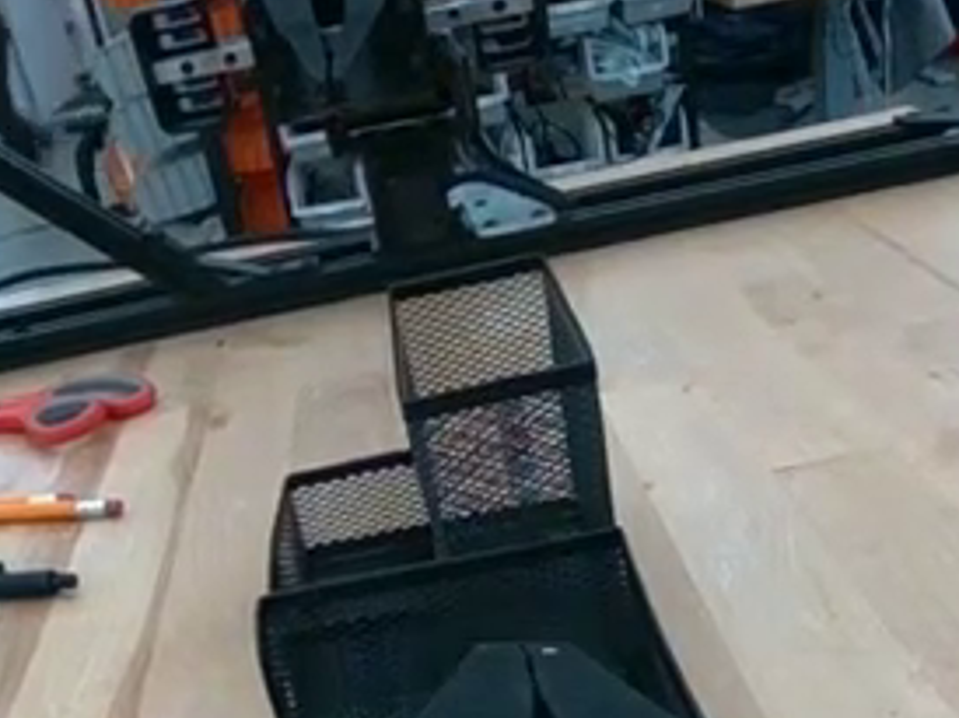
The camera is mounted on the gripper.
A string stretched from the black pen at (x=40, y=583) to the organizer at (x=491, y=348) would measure 8.3 in.
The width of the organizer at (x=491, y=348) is 1.9 in.
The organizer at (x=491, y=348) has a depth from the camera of 13.5 in.
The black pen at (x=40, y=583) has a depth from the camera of 17.4 in.
